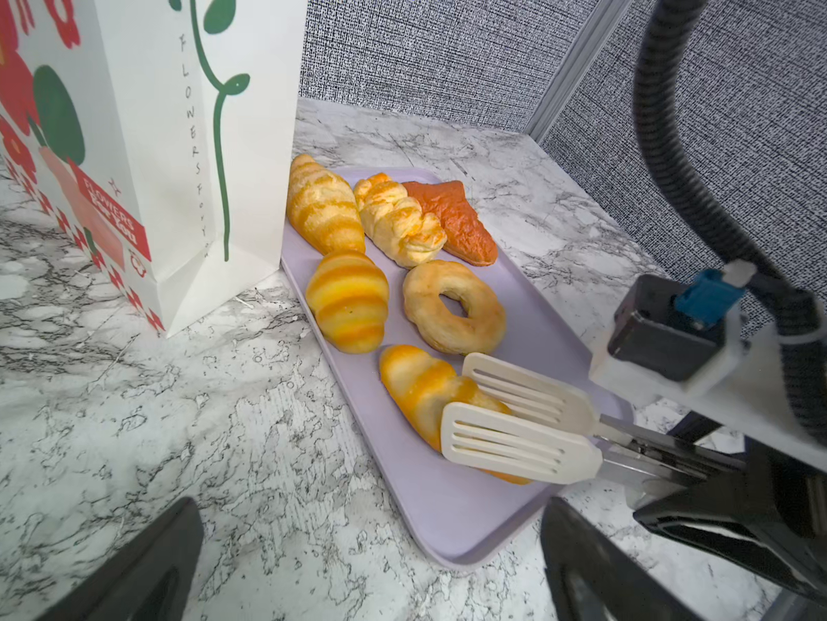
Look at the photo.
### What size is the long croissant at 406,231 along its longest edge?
~11 centimetres

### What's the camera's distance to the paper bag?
~15 centimetres

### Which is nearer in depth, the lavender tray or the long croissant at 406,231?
The lavender tray

